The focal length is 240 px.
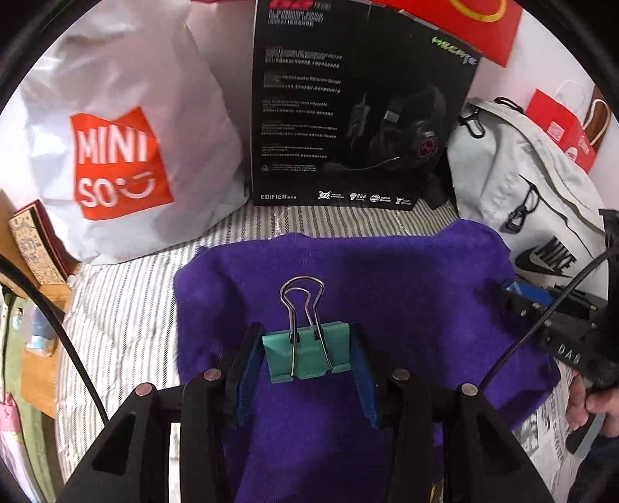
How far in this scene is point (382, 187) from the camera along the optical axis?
0.26 meters

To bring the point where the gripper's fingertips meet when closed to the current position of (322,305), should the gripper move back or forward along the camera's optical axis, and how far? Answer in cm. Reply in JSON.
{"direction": "forward", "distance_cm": 6.7}

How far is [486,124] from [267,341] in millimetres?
347

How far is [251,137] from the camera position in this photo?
19.0 centimetres

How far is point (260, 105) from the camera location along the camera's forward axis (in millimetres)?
164

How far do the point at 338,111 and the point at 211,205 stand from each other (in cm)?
14.7

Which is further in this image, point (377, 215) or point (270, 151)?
point (377, 215)

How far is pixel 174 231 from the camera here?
0.19 m

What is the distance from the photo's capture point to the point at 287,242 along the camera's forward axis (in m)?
0.19

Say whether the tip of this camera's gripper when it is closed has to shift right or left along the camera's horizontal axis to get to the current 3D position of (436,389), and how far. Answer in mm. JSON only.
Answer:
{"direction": "right", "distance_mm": 49}

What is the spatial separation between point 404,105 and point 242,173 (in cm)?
17.9

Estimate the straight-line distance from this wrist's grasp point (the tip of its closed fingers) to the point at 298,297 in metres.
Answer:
0.07

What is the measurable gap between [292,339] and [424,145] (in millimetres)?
236

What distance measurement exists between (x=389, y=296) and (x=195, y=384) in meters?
0.18

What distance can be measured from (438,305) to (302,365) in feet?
0.55

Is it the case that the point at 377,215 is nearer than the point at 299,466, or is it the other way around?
the point at 299,466

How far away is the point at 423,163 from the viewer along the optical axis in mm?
228

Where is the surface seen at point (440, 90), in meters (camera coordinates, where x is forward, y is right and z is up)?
(0.151, 0.128, 0.170)

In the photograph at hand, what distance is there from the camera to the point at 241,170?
228 mm

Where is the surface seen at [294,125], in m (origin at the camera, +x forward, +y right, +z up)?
(0.185, -0.010, 0.128)

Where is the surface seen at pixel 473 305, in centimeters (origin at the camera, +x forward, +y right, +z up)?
(21.2, 18.5, -4.0)

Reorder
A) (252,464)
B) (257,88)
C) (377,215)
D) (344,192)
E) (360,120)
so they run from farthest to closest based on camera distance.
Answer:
(377,215) > (344,192) > (360,120) > (257,88) > (252,464)

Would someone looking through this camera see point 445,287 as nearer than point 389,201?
Yes

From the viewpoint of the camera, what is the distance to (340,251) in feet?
0.65

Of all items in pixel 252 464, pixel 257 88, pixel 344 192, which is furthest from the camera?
pixel 344 192

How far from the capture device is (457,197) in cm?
28.4

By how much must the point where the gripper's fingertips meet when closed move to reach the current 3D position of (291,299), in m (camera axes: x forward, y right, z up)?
(0.064, -0.012, 0.010)
